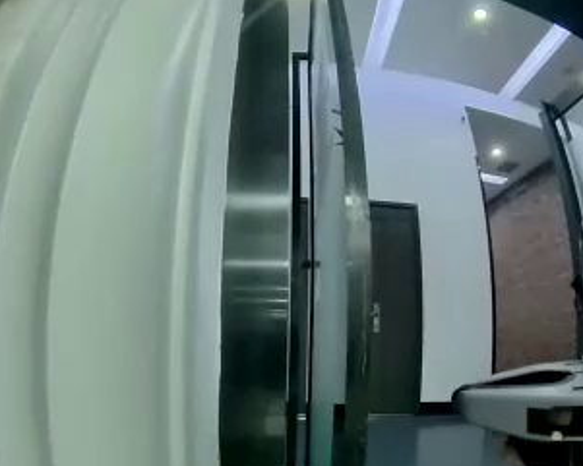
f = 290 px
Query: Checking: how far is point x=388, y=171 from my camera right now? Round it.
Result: The depth is 369 cm.
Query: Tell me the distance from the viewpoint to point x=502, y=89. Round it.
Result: I'd say 410 cm.
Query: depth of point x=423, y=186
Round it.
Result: About 364 cm.
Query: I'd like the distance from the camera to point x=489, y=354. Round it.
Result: Around 293 cm.
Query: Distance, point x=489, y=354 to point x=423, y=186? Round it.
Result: Around 220 cm, point to point.
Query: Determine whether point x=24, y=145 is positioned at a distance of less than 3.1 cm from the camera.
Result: no
